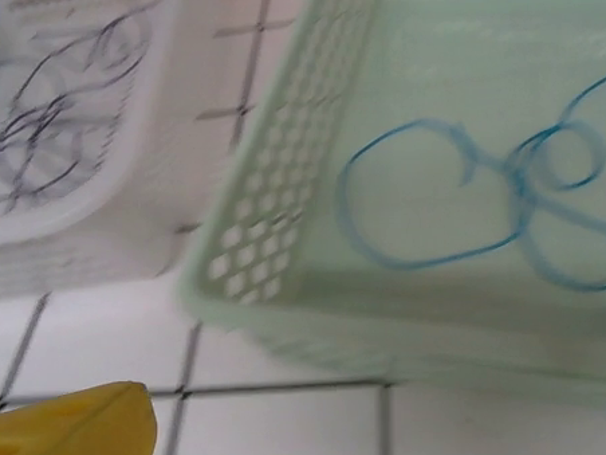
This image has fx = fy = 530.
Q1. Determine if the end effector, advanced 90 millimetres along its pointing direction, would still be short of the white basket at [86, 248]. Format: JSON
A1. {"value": true}

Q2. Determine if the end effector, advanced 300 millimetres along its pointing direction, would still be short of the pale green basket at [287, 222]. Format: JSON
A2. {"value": false}

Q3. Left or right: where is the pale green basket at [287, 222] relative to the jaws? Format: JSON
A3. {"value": "left"}

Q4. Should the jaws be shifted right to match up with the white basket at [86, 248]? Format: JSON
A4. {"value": false}

